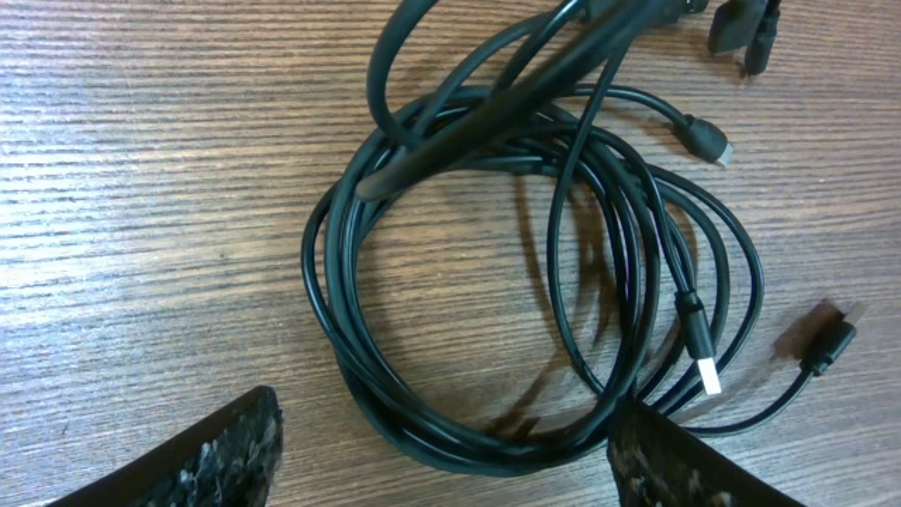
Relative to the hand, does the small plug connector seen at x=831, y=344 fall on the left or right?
right
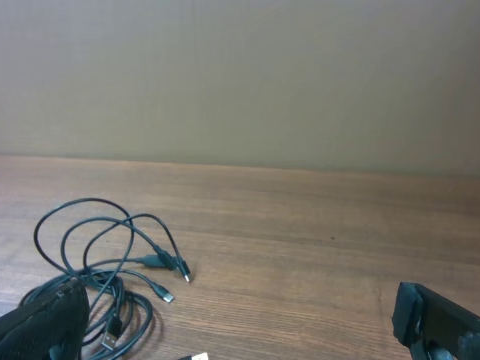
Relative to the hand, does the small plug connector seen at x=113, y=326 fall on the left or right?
left
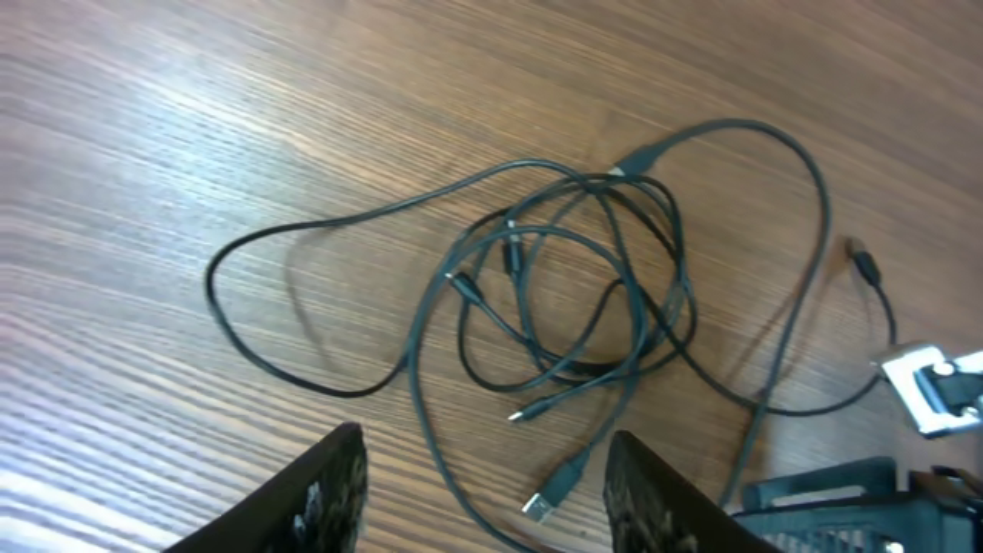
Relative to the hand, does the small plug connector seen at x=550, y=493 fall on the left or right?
right
